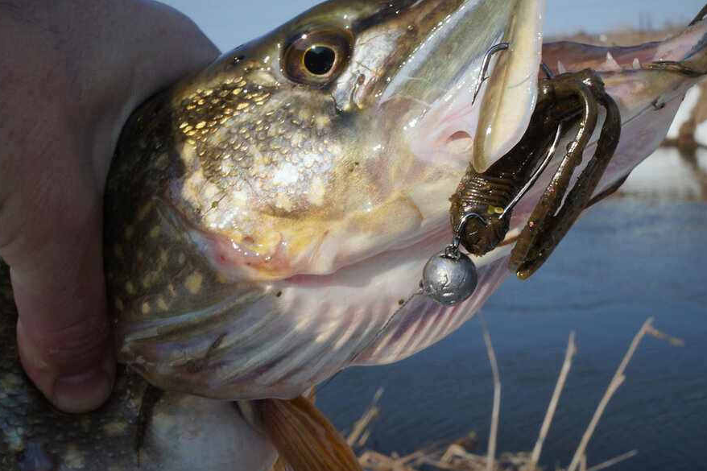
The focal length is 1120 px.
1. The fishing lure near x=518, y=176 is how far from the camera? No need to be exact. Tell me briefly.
About 26cm from the camera.
